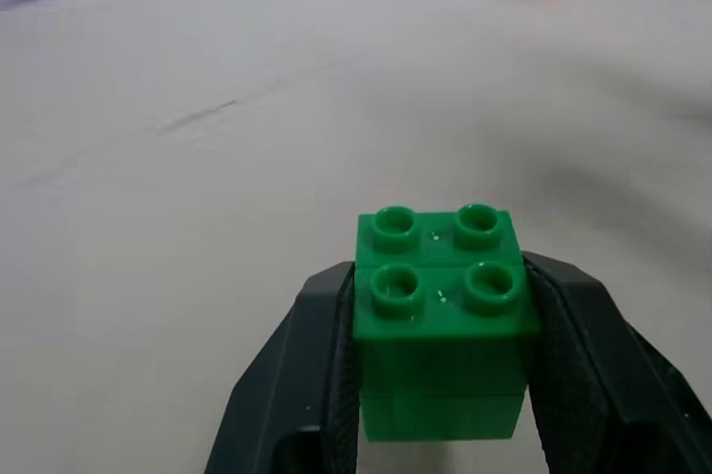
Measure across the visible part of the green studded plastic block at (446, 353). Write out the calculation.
Physical size ≈ 4.7 cm
Opposite edges: (444, 213), (448, 440)
Apparent size = √((448 - 444)² + (440 - 213)²) = 227 px
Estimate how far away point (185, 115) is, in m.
0.283
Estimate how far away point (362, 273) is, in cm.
8.9
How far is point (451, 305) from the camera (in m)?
0.082
